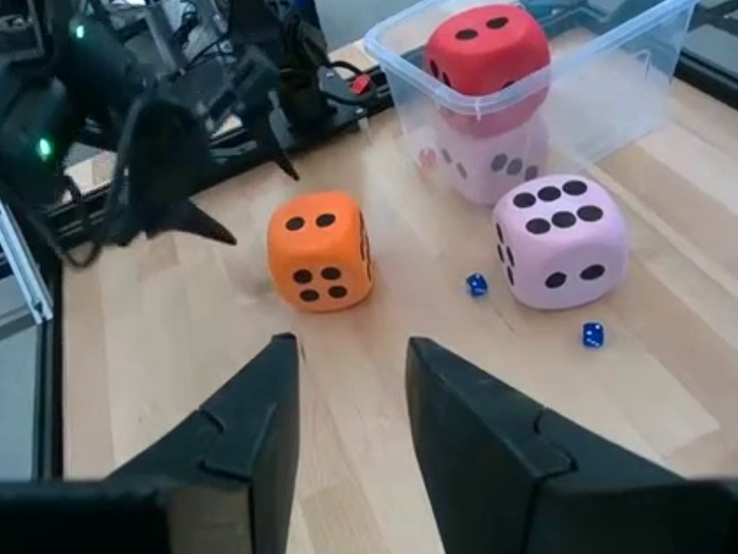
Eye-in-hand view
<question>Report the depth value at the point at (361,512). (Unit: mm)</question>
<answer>405mm from the camera.</answer>
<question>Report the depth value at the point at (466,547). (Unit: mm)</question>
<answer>81mm from the camera.</answer>
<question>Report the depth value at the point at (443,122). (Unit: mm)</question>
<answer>516mm from the camera.</answer>
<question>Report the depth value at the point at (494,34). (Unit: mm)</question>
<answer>463mm from the camera.</answer>
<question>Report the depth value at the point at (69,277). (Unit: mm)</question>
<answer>634mm from the camera.</answer>
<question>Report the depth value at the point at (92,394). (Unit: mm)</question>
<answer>518mm from the camera.</answer>
